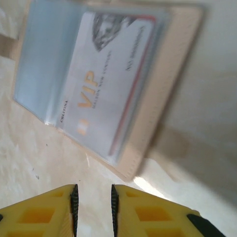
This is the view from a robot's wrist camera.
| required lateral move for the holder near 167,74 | right |
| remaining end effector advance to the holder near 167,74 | 0.038 m |
